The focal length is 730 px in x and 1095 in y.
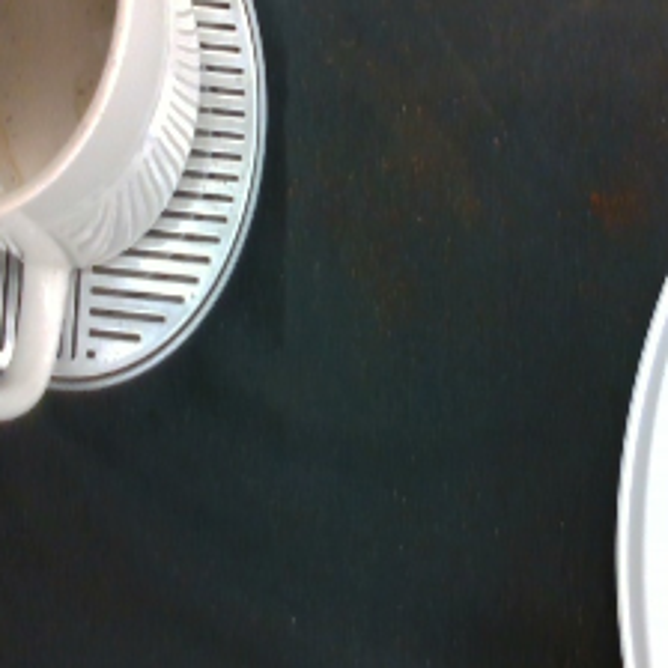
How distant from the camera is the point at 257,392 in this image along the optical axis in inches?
12.42

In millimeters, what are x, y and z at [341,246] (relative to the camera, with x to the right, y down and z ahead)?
(-1, -26, 318)

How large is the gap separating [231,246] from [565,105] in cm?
15.1

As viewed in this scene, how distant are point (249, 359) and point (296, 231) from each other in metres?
0.04

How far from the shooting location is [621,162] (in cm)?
32.1

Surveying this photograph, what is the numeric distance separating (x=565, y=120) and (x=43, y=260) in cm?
21.6

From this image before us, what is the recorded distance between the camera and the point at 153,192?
273mm

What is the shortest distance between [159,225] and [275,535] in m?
0.10

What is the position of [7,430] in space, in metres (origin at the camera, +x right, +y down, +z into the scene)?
(-0.142, 0.027, 0.311)

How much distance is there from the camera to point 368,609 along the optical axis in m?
0.31

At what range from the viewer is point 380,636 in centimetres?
31.4

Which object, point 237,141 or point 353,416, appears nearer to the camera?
point 237,141

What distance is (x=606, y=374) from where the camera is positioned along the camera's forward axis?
0.32 meters

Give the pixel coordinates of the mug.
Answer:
(61,135)

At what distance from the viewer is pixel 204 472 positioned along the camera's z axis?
1.031 ft

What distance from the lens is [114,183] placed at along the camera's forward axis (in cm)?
24.0

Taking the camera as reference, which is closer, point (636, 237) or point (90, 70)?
point (90, 70)
